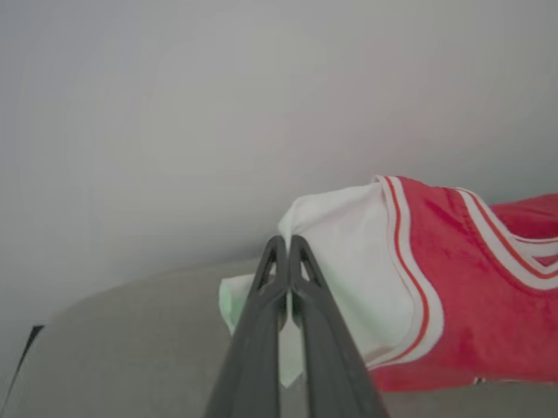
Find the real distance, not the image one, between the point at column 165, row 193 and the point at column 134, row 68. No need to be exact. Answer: approx. 16 centimeters
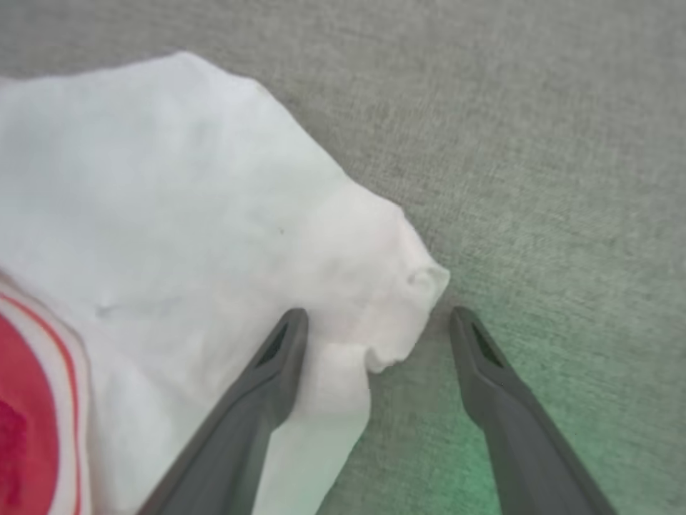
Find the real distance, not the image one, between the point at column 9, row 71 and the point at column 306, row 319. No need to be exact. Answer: approx. 14 centimeters
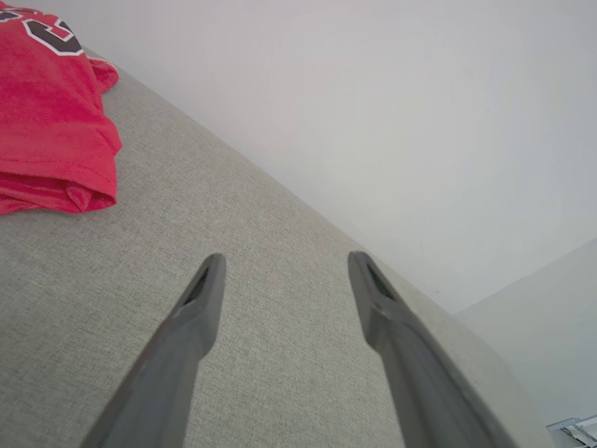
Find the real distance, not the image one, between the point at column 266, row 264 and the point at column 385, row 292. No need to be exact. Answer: approx. 22 centimeters
